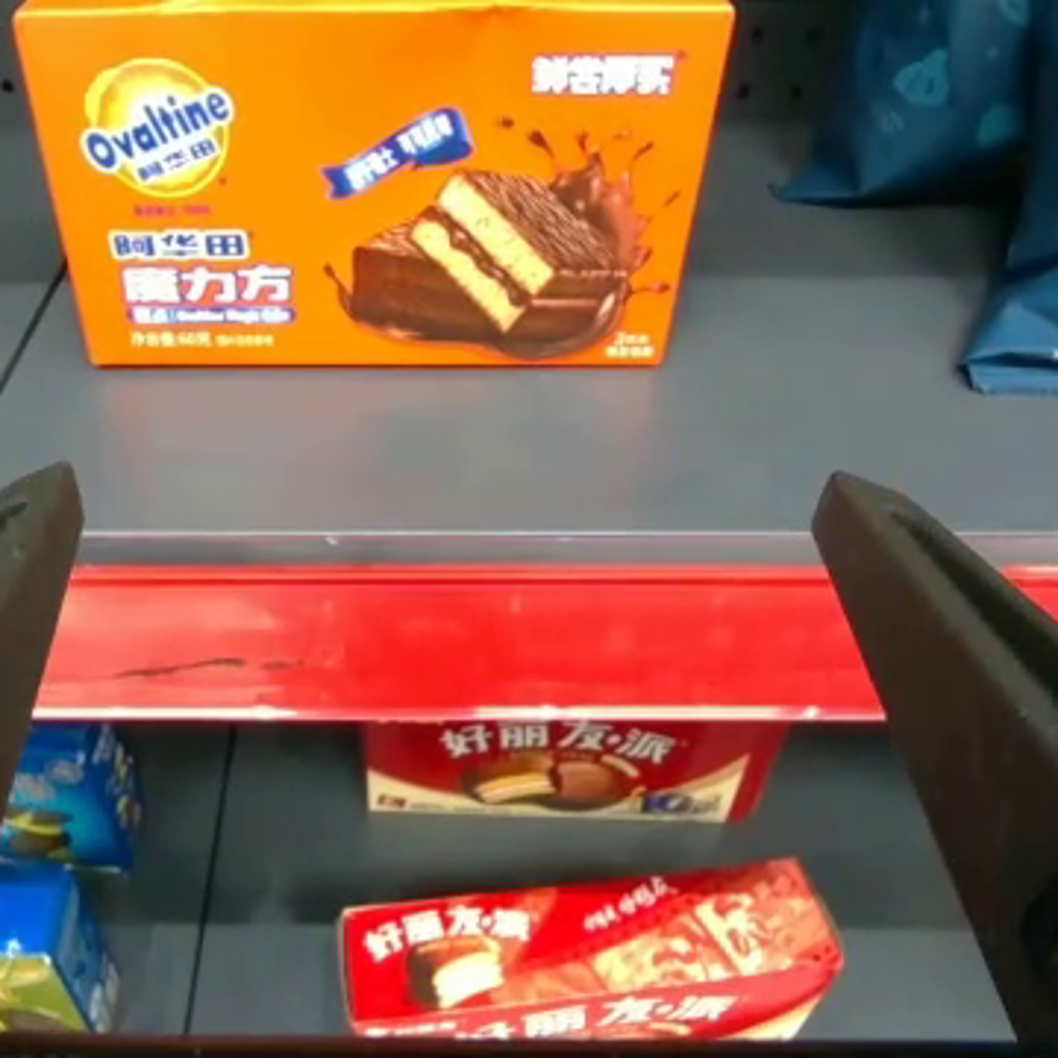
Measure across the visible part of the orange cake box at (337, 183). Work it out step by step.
Physical size ≈ 18.3 cm
Edges: (51, 183), (697, 183)
Size in the image = 697 - 51 = 646 px
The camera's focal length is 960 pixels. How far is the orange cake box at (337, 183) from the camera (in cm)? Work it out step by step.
Depth = focal length * physical size / size in the image = 960 * 18.3 / 646 = 27.2 cm
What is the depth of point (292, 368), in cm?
30.2
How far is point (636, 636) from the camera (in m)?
0.25
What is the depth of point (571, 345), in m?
0.30
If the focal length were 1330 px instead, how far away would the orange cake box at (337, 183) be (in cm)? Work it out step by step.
Depth = focal length * physical size / size in the image = 1330 * 18.3 / 646 = 37.7 cm
